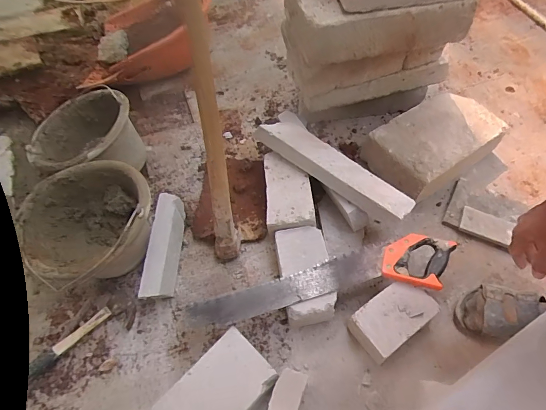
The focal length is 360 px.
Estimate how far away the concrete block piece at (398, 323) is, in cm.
72.7
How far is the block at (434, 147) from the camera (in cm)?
95.7
